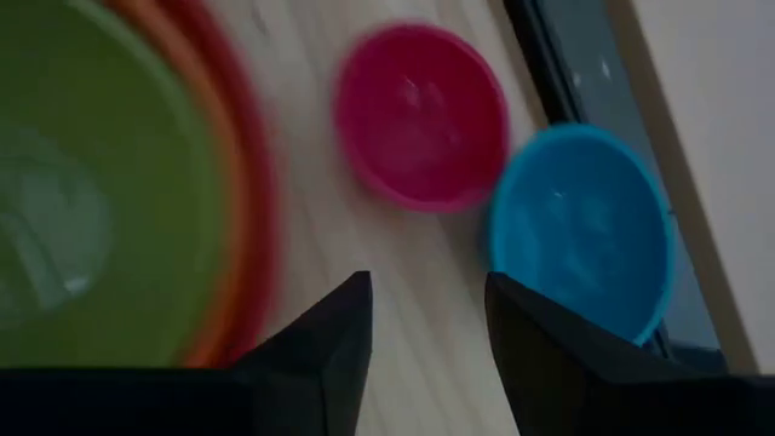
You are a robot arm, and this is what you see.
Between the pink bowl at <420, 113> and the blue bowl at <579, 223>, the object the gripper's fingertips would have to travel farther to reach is the blue bowl.
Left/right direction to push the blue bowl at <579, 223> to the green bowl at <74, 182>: left.
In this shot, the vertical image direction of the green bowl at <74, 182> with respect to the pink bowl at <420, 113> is down.
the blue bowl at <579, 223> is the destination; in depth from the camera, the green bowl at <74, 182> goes farther
